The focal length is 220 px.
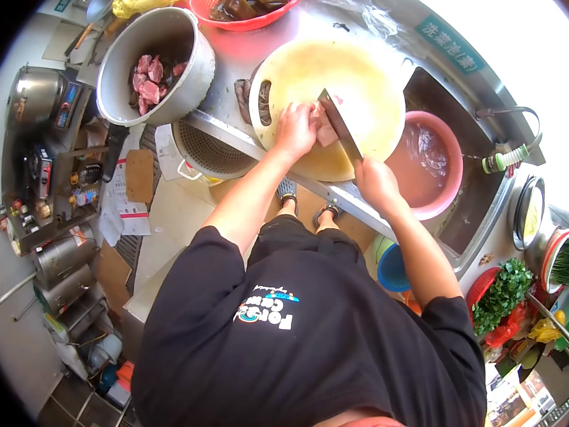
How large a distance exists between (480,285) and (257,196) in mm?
853

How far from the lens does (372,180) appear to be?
36.2 centimetres

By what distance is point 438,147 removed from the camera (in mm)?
591

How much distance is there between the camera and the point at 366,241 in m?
1.302

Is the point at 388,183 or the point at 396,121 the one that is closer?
the point at 388,183

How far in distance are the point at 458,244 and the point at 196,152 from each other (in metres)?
0.936

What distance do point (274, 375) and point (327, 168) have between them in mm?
470

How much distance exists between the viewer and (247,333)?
0.181 meters

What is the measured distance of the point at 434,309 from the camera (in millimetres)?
264

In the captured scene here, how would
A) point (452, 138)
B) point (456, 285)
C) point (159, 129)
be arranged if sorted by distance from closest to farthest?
point (456, 285)
point (452, 138)
point (159, 129)

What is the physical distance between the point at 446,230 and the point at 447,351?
67.9 cm

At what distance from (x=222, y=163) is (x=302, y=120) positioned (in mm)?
333

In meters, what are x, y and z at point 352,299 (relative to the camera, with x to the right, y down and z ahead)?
(0.086, 0.111, 0.257)

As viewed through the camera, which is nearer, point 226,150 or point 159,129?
point 226,150

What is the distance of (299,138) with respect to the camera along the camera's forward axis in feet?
1.296

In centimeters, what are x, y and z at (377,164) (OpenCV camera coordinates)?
(16.8, -9.1, 37.0)

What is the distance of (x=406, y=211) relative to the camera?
0.333 metres

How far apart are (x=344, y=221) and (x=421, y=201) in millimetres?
608

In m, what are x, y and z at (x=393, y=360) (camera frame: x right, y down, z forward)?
(0.107, 0.148, 0.164)

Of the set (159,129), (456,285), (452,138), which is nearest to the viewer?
(456,285)

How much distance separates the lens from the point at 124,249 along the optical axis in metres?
1.435

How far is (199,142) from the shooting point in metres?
0.639
